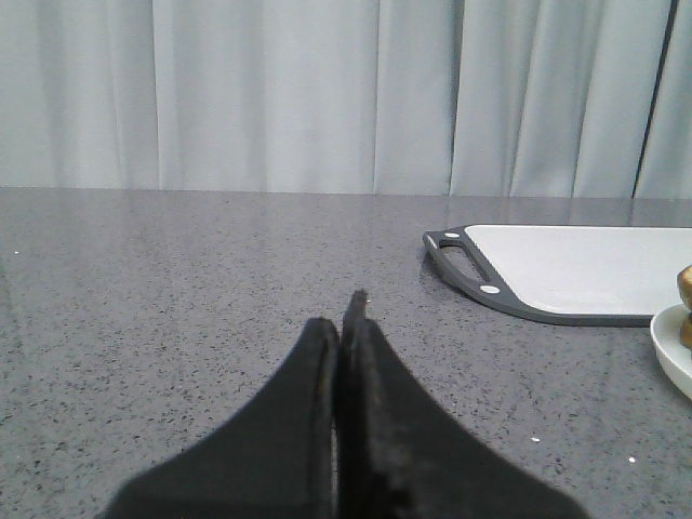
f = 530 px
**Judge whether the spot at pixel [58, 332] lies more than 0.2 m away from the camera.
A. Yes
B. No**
A

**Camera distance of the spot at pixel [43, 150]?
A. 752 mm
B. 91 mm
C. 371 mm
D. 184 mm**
A

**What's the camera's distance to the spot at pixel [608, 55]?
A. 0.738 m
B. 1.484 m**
A

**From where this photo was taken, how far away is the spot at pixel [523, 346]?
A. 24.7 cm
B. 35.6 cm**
B

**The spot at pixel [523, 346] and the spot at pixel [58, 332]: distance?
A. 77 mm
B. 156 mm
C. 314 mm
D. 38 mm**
C

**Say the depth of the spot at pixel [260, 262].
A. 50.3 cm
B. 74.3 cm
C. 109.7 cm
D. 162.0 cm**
A

